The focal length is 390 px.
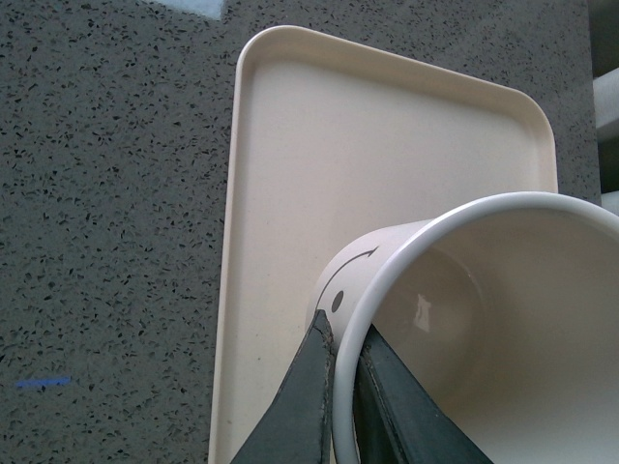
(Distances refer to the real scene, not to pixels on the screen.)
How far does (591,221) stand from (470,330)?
3.47 inches

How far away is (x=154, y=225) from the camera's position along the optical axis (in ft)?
0.582

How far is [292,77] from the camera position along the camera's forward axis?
211 millimetres

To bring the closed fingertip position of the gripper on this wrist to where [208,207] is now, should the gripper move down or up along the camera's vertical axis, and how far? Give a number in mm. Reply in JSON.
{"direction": "up", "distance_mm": 37}

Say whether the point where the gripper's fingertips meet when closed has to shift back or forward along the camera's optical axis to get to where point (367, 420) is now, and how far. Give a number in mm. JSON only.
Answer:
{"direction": "back", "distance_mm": 26}

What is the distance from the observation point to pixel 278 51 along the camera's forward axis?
20.7cm

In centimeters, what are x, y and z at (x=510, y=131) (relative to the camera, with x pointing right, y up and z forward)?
(14.1, 7.4, 27.0)

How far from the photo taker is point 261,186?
0.644ft

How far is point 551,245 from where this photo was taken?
10.9 cm

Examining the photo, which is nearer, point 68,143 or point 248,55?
point 68,143

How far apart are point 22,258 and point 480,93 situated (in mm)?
271

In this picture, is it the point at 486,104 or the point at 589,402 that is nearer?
the point at 589,402

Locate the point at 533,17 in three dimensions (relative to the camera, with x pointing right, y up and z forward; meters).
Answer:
(0.176, 0.173, 0.301)

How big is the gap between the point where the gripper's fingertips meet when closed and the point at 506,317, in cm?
8.8

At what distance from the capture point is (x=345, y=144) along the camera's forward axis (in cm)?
21.8

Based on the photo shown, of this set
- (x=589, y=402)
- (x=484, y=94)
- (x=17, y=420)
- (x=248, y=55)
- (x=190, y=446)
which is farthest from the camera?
(x=484, y=94)

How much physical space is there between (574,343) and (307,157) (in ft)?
0.473

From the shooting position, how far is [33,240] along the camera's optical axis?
0.159 meters

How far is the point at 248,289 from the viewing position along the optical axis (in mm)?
186

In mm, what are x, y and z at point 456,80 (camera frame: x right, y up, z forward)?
(93, 99, 244)

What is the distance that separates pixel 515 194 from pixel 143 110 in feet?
0.546

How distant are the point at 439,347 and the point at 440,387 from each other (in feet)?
0.054

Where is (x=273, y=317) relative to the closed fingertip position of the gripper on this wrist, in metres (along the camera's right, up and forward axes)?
(-0.026, -0.017, 0.089)

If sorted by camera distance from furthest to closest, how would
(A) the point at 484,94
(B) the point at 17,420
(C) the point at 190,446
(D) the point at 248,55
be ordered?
(A) the point at 484,94 > (D) the point at 248,55 > (C) the point at 190,446 > (B) the point at 17,420

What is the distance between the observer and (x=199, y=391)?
175mm

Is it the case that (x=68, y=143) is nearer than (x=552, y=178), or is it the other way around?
(x=68, y=143)

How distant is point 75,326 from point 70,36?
0.428 ft
